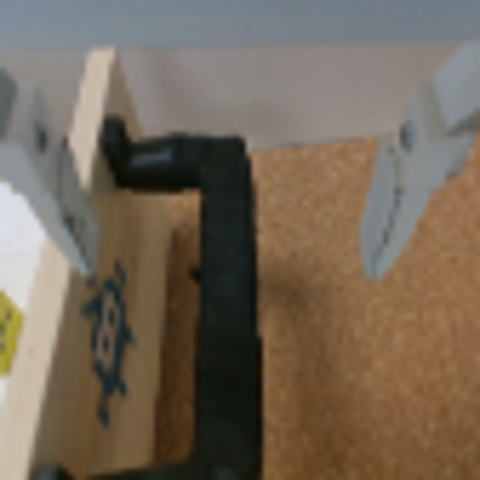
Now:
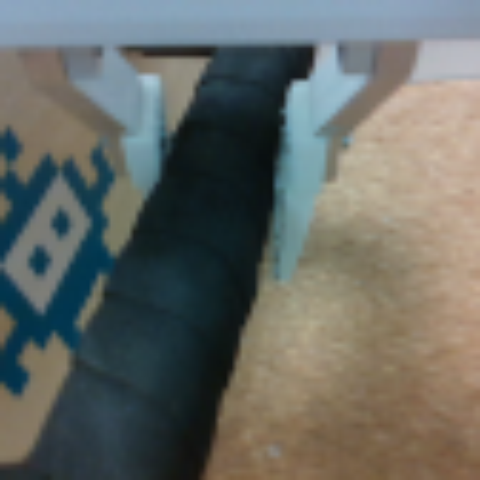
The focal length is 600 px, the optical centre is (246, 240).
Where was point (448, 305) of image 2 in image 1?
hidden
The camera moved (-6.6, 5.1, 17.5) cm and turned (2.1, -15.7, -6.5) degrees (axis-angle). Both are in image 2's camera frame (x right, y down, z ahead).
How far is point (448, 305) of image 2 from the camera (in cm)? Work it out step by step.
Same point in image 1: hidden, so can't triangulate
Depth by eye ≈ 28.4 cm
